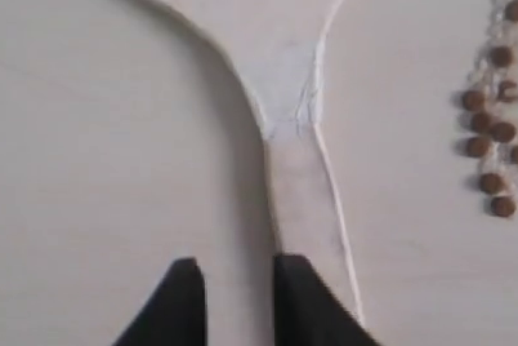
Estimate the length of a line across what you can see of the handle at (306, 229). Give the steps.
Real size ~ 2.5 cm
Edge pixels: (276, 236), (343, 221)
Size in the image = sqrt((343 - 276)**2 + (236 - 221)**2) = 69 px
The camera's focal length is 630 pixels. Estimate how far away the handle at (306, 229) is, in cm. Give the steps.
Depth = focal length * real size / size in the image = 630 * 2.5 / 69 = 22.8 cm
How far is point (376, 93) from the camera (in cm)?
23.2
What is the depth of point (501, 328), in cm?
23.8
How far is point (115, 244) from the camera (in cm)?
24.0
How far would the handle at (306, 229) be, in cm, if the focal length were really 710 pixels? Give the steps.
Depth = focal length * real size / size in the image = 710 * 2.5 / 69 = 25.7 cm
